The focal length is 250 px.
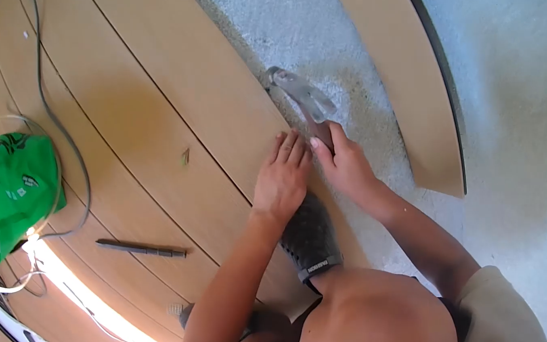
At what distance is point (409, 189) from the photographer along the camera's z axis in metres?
0.577

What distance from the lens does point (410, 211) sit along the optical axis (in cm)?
37.1

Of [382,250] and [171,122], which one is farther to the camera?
[382,250]

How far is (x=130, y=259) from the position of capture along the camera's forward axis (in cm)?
48.5

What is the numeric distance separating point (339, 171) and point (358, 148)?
0.054 m

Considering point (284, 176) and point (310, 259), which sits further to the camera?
point (310, 259)

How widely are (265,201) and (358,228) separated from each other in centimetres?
30.7

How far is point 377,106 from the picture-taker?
19.62 inches

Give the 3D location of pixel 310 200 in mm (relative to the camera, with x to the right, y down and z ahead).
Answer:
(75, 58, 494)

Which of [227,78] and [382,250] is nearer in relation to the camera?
[227,78]

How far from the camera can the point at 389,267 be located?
651mm

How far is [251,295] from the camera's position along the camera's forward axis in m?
0.319

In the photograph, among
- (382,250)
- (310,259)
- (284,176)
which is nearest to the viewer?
(284,176)

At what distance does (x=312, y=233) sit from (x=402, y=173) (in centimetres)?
28.5

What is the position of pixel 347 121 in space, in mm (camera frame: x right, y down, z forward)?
(155, -106, 501)

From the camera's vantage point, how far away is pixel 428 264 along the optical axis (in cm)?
33.9

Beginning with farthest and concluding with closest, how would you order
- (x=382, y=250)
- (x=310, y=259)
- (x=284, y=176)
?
1. (x=382, y=250)
2. (x=310, y=259)
3. (x=284, y=176)

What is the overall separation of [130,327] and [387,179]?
84.1 cm

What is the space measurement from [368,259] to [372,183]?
13.34 inches

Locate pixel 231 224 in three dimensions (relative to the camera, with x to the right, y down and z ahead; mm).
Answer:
(-87, 112, 506)

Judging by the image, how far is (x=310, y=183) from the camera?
19.47 inches

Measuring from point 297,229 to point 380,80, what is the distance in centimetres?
36.4

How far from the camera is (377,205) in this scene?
0.376 metres
